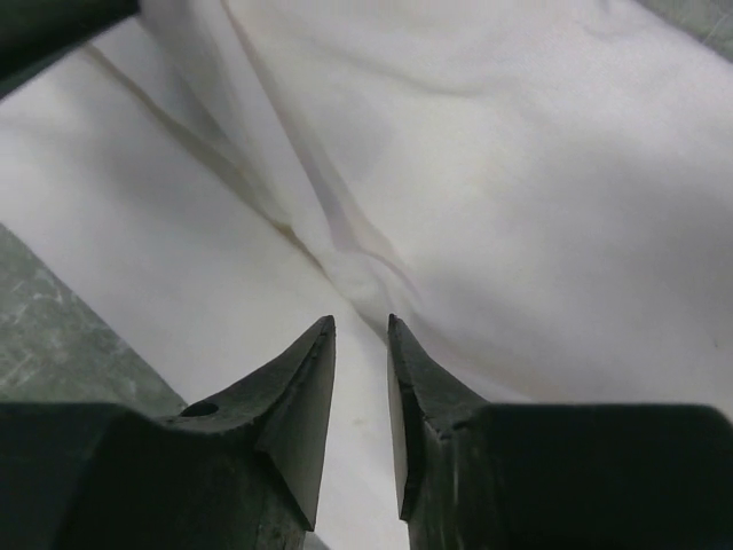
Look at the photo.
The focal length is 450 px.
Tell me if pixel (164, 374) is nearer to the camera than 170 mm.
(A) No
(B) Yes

(A) No

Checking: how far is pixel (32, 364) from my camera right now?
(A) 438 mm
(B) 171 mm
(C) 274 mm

(C) 274 mm

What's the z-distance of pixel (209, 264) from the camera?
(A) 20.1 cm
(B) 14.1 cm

(A) 20.1 cm

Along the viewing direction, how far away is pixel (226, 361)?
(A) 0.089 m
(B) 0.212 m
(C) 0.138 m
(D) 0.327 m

(B) 0.212 m

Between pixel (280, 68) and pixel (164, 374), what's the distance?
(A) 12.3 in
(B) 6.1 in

(B) 6.1 in

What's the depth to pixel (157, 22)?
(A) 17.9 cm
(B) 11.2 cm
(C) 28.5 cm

(A) 17.9 cm

